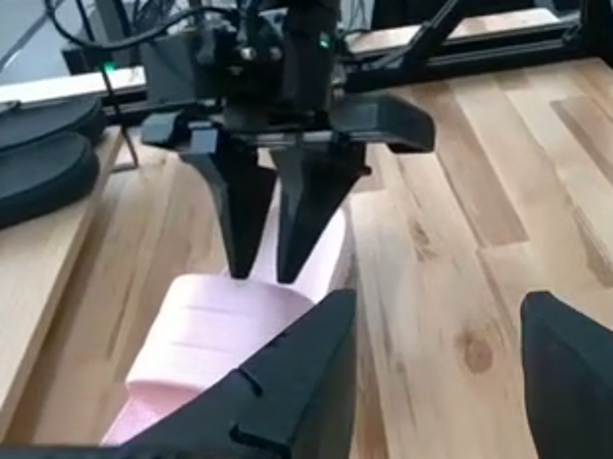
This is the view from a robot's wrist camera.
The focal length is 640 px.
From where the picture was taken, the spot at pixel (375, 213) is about 0.543 meters away.
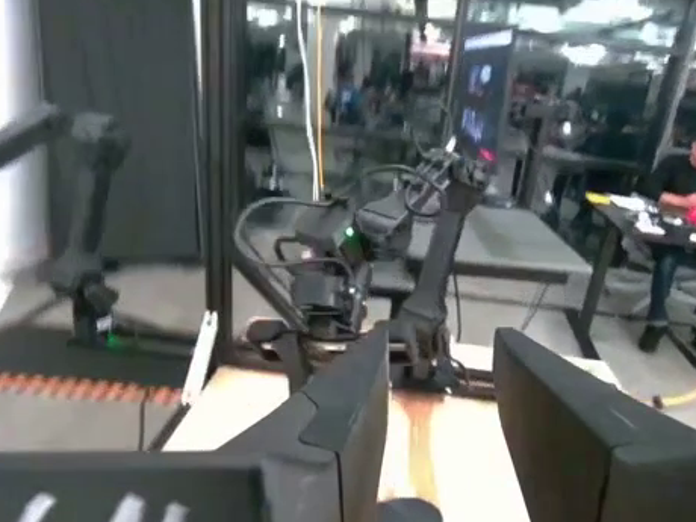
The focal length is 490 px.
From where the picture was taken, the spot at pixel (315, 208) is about 0.580 meters away.
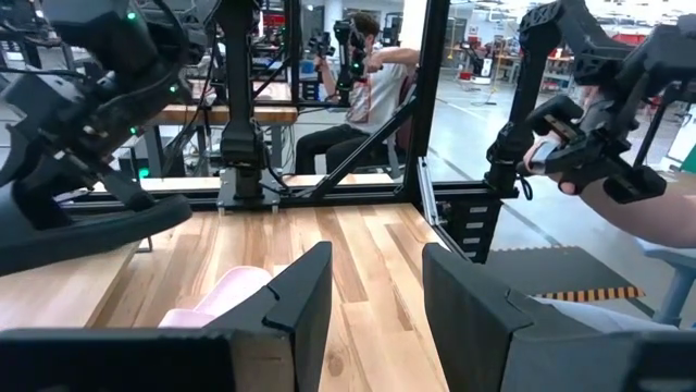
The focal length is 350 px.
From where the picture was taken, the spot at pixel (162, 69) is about 0.319 meters away.
